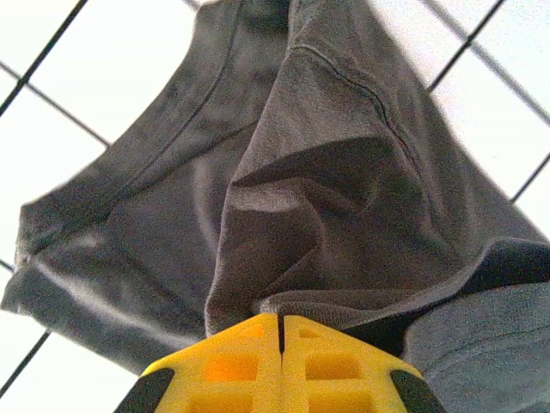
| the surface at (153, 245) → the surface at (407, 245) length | 16.4 centimetres. |
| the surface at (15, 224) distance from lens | 21.0 centimetres. |
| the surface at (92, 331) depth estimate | 22.2 centimetres. |
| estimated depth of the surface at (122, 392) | 23.1 centimetres. |
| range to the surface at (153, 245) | 21.5 centimetres. |
